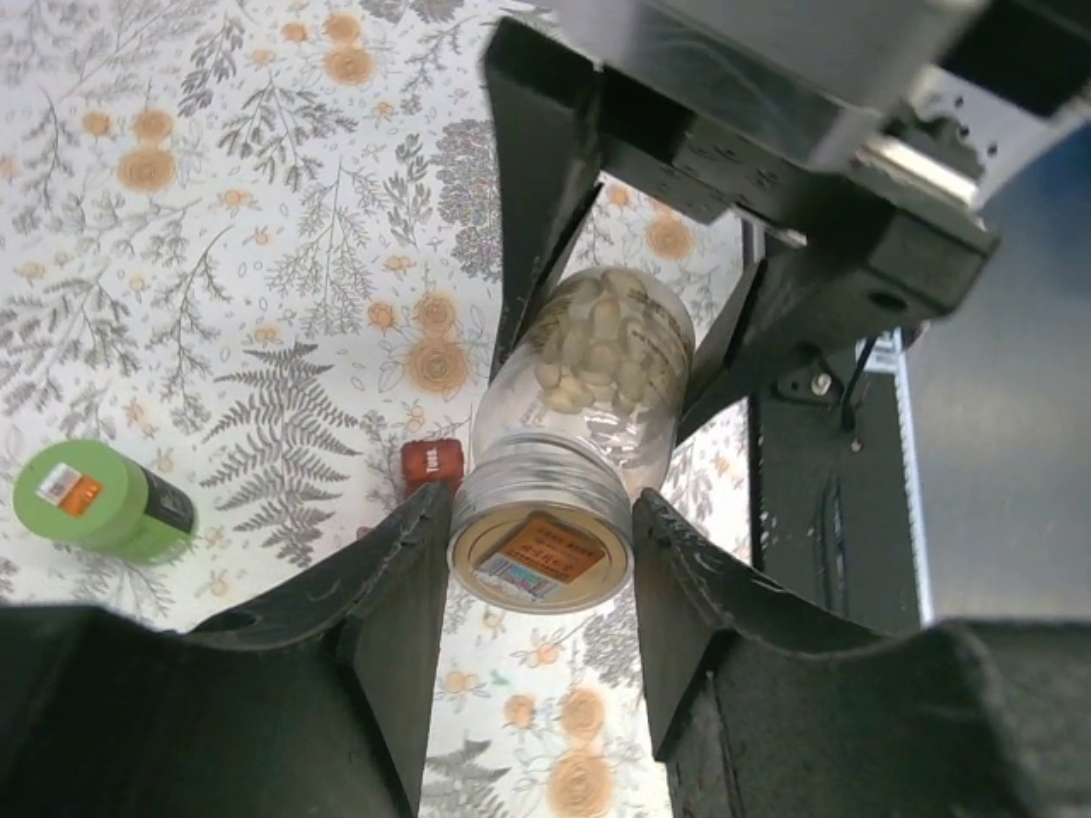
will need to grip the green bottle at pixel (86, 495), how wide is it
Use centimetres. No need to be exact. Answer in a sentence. For the green bottle at pixel (86, 495), the width is 5 cm.
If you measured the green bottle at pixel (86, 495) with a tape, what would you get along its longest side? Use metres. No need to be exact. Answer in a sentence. End to end, the green bottle at pixel (86, 495) spans about 0.10 m.
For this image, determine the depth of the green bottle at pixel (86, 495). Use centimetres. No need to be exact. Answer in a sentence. The depth of the green bottle at pixel (86, 495) is 31 cm.
